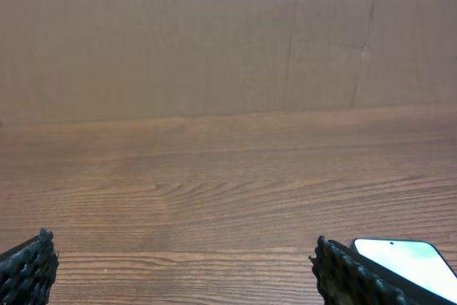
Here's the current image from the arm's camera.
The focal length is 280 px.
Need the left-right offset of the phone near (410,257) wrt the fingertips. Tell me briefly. Should be 212 millimetres to the right.
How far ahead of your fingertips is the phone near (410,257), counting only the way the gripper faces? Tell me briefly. 119 millimetres along the approach axis.
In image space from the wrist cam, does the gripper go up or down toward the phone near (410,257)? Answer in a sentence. Nudge it down.
